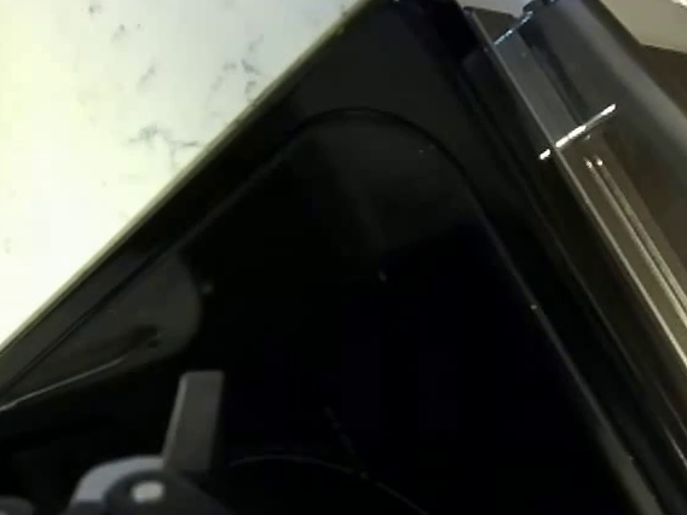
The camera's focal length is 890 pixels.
Operator: The point at (426,50) is how far from the camera?
Robot: 0.326m
Operator: If you measured from the camera, would the point at (145,123) or the point at (617,317) be closer?
Robot: the point at (617,317)
Operator: dist the point at (617,317) to the point at (426,50)?
Robot: 0.116m
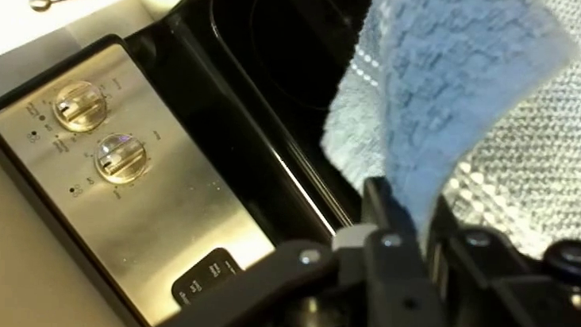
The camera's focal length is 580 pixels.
Operator: The point at (536,64) is how far from the camera?
Robot: 0.140m
Operator: If you measured from the camera, would the towel @ (464,28) or the point at (35,69) be closer?
Robot: the towel @ (464,28)
Operator: dist the towel @ (464,28) to the point at (35,69)?
Robot: 0.608m
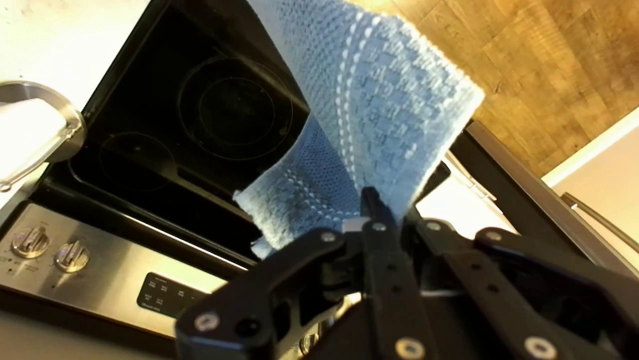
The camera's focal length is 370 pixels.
Operator: The towel @ (395,94) is how far from the camera?
Robot: 0.150m
Operator: If you measured from the camera, would the point at (617,125) or the point at (444,24) be closer?
Robot: the point at (444,24)
Operator: dist the point at (578,228) to the towel @ (395,94)?
Robot: 1.318m
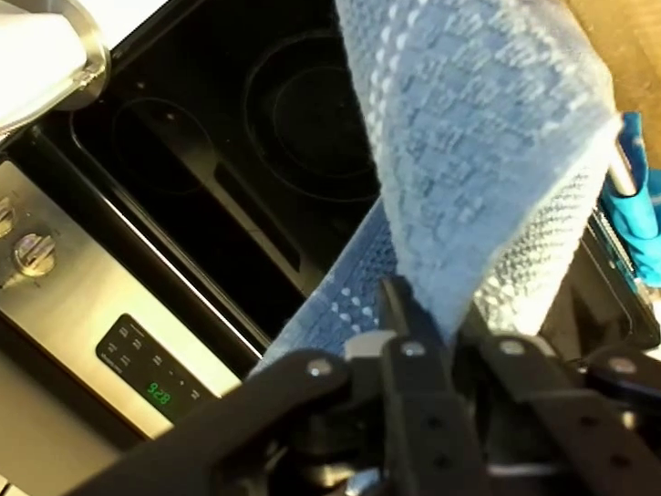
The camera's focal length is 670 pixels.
Operator: The point at (527,79) is how far from the camera?
Robot: 0.148m
Operator: If you measured from the camera, would the point at (77,377) or the point at (225,211) be closer?
Robot: the point at (77,377)
Operator: dist the point at (458,436) to the point at (527,79)?
Robot: 0.085m
